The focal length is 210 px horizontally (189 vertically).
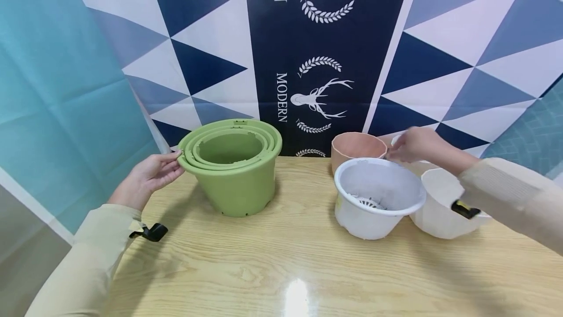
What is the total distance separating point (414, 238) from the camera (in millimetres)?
456

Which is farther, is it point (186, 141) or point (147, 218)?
point (147, 218)

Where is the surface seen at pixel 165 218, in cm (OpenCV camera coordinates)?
(-27.9, 17.1, 53.4)

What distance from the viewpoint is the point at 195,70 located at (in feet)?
1.74

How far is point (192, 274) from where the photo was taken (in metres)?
0.42

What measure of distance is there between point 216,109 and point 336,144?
377mm

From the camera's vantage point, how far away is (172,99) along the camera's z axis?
0.60 m

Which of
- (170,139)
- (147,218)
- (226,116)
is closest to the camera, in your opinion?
(147,218)

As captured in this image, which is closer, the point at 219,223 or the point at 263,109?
the point at 219,223

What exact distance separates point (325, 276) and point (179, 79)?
60.9cm

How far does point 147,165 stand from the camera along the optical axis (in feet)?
1.26

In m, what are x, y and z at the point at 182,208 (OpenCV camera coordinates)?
(-0.250, 0.148, 0.565)

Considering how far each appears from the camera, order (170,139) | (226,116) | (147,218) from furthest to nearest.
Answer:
1. (170,139)
2. (226,116)
3. (147,218)

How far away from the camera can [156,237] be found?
13.63 inches

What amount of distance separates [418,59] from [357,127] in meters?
0.22

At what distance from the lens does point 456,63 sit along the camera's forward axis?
1.497ft

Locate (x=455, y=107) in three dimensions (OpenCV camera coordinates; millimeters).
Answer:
(442, -138, 508)

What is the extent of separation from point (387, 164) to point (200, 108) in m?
0.52

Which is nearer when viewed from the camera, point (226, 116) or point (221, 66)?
point (221, 66)

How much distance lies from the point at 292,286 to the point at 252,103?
50.6cm

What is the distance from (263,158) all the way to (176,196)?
34.1 centimetres

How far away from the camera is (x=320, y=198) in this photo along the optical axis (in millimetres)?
561

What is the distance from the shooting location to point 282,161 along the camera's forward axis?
0.71 m
